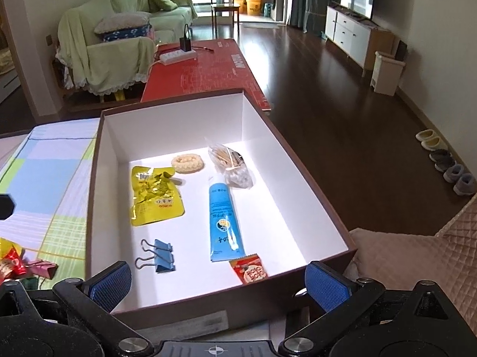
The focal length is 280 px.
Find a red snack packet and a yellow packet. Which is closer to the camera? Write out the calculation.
Red snack packet: pixel (250, 271), depth ≈ 33.3 cm
Yellow packet: pixel (156, 199), depth ≈ 43.4 cm
Depths: 33.3 < 43.4
Answer: red snack packet
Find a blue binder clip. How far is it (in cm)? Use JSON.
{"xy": [158, 255], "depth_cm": 36.4}
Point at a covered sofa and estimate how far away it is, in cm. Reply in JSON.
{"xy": [111, 44], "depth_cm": 177.4}
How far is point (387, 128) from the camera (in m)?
1.914
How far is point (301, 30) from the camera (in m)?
3.949
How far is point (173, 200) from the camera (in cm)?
43.6
